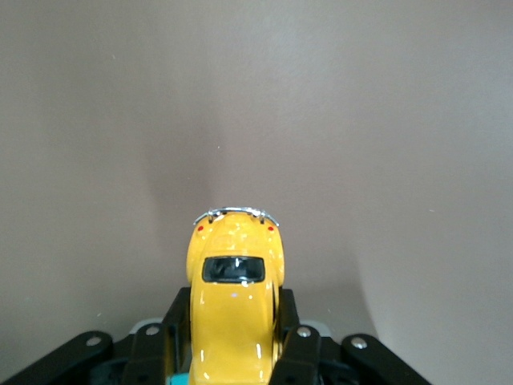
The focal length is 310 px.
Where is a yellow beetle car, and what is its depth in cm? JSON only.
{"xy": [236, 268], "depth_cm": 13.4}
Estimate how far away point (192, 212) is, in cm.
27.4
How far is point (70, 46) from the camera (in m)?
0.259
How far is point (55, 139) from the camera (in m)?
0.262
